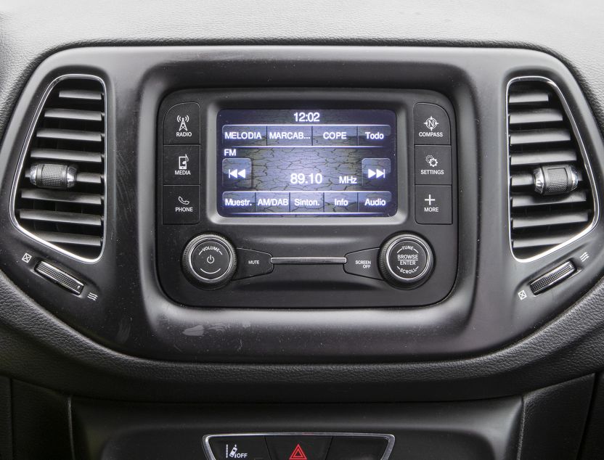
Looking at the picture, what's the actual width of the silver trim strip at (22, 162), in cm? 5.4 centimeters.
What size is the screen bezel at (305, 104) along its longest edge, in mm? 129 millimeters.
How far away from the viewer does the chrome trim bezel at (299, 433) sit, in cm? 64.4 centimeters.
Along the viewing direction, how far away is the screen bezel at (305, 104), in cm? 60.8 centimeters.
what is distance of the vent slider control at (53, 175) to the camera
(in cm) 60.1 centimeters.
